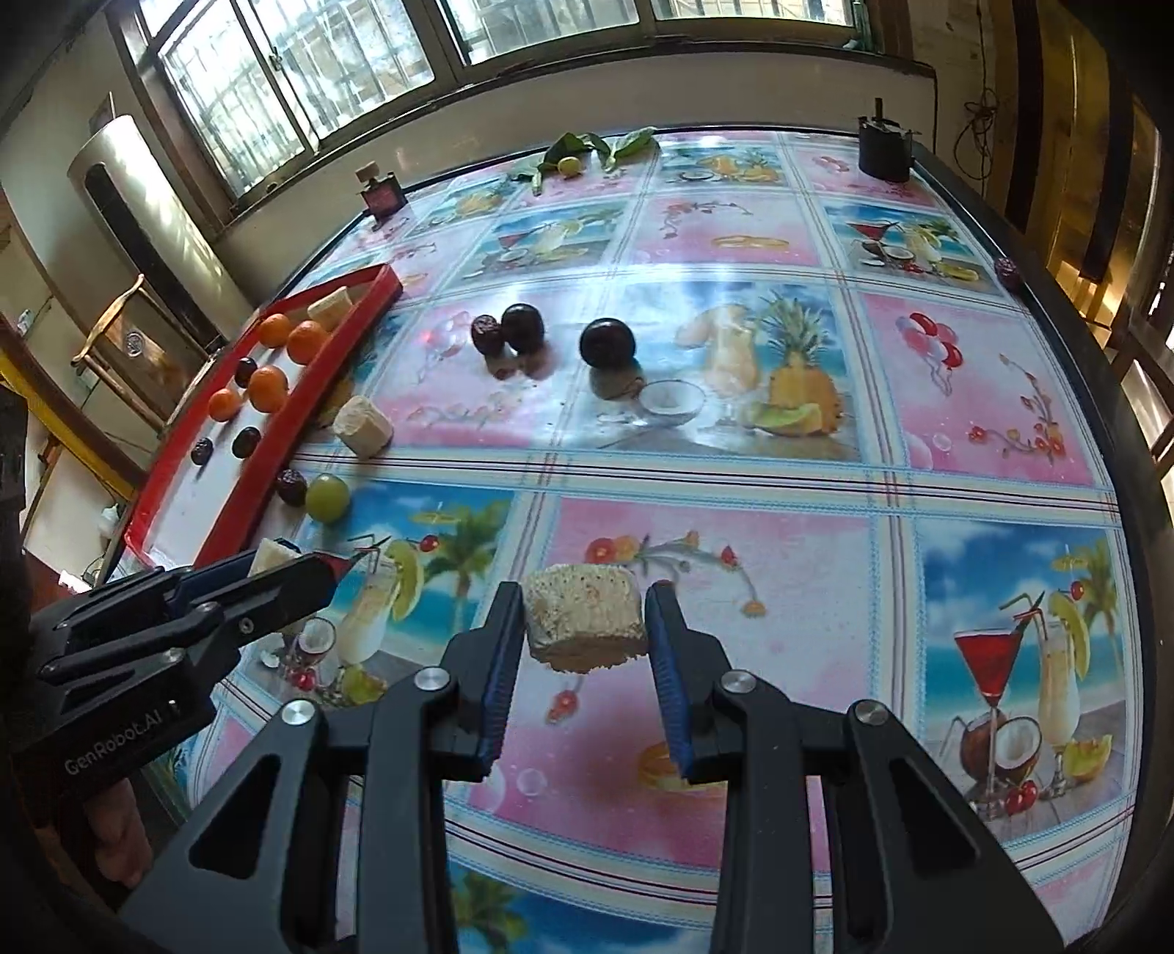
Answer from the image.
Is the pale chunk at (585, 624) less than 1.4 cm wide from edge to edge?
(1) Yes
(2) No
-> 2
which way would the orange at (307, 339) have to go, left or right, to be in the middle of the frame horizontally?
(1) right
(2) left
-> 1
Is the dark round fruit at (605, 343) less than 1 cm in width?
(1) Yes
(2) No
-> 2
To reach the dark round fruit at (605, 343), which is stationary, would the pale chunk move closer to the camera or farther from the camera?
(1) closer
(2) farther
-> 2
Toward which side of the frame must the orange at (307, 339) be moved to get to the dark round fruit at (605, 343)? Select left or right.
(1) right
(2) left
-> 1
